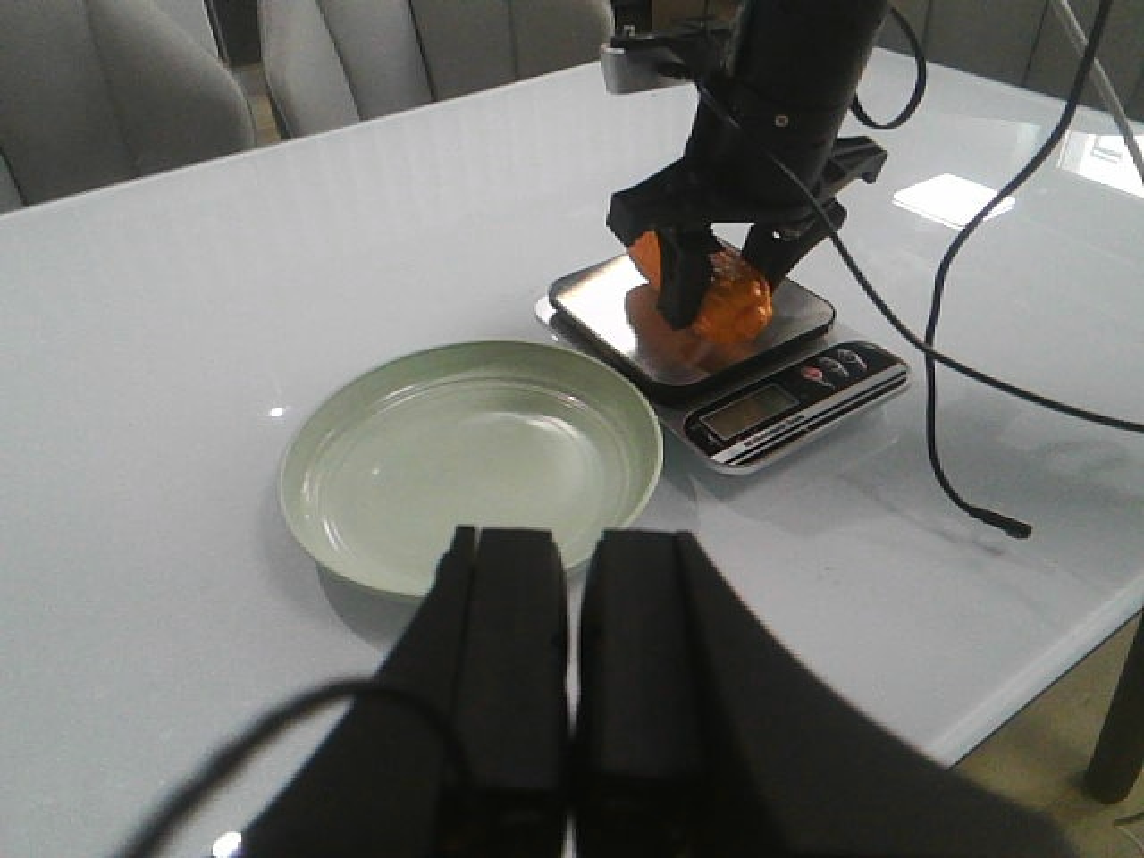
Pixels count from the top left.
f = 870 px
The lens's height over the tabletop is 33.2 cm.
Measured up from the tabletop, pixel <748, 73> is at 19.6 cm.
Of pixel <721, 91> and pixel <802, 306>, pixel <721, 91> is higher.
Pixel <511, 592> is 25.4 cm above the tabletop.
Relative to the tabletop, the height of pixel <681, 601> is 25.2 cm.
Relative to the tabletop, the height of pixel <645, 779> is 25.6 cm.
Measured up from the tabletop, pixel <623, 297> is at 3.9 cm.
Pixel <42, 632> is 0.0 cm above the tabletop.
